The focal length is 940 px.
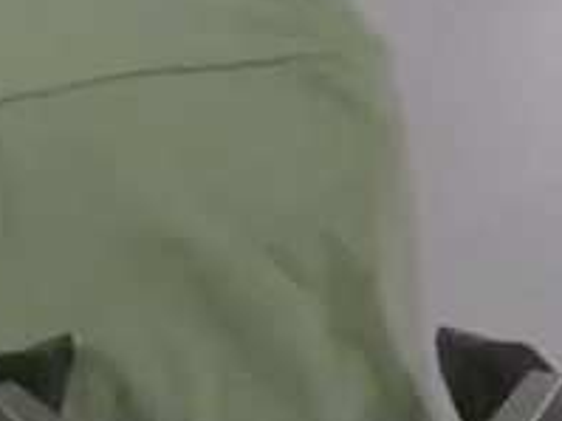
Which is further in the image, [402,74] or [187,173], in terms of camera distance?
[402,74]

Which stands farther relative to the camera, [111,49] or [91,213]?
[111,49]

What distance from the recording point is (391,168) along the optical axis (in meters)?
0.304

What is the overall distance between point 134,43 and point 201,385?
0.155 metres

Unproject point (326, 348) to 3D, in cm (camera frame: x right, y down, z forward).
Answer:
(1.1, 3.5, 24.3)

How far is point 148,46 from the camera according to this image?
1.109 ft

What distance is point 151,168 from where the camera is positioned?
288mm

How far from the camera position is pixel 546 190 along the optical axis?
1.001ft

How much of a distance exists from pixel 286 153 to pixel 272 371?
0.290ft

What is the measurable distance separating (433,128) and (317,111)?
0.132ft

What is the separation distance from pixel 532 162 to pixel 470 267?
60mm

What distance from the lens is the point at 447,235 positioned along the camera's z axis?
282 mm

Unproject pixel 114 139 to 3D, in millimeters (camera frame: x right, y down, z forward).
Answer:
(-53, -23, 295)

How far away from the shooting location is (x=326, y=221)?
0.279 meters

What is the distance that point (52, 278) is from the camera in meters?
0.247

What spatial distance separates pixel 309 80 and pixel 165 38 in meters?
0.057

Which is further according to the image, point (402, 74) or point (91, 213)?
point (402, 74)

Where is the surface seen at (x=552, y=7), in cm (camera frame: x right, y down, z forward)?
(11.6, -8.8, 40.3)

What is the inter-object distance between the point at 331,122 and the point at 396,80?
0.132 ft

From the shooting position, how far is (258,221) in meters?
0.275

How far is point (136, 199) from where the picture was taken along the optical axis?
0.904 ft
